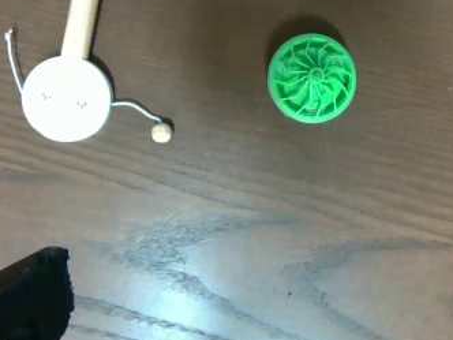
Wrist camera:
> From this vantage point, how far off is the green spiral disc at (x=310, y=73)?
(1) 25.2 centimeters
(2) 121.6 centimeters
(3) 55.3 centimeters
1
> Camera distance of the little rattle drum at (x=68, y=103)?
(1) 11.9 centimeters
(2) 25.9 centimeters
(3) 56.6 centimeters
2
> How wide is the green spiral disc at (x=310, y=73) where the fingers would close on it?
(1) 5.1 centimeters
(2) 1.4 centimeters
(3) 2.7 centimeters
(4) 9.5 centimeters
1
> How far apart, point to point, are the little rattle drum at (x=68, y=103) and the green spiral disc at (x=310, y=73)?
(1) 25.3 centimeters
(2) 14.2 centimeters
2
